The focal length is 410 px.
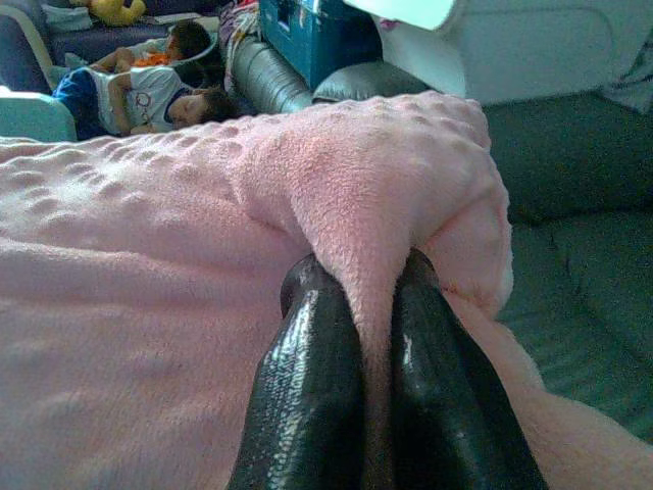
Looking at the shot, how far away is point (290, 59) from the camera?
1.080 meters

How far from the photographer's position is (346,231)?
76mm

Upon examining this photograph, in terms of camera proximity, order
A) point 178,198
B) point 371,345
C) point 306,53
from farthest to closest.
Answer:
point 306,53
point 178,198
point 371,345

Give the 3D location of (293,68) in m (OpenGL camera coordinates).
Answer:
(-0.093, 0.476, -1.122)

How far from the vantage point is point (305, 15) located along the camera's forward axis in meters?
0.901

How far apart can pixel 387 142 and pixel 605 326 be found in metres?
0.561

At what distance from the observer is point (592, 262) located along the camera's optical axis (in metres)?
0.604

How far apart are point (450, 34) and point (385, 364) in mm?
592

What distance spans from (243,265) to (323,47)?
887 millimetres

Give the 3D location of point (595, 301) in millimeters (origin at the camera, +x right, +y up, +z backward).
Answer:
(361, -78, -554)

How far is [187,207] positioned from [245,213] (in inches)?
0.71

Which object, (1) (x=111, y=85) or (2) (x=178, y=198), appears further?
(1) (x=111, y=85)

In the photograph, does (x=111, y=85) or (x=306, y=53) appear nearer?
(x=306, y=53)

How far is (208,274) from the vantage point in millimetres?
106

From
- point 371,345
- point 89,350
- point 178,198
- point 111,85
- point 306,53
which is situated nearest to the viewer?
point 371,345

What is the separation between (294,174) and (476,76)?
593mm

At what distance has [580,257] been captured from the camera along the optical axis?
2.002ft

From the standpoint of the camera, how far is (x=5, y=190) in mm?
137

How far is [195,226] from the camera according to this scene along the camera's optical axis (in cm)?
11.1

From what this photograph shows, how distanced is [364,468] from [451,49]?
0.646 metres

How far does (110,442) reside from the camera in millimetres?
78

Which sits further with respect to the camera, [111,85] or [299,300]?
[111,85]

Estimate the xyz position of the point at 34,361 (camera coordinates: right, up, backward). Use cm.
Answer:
(-6.2, -2.5, -8.7)
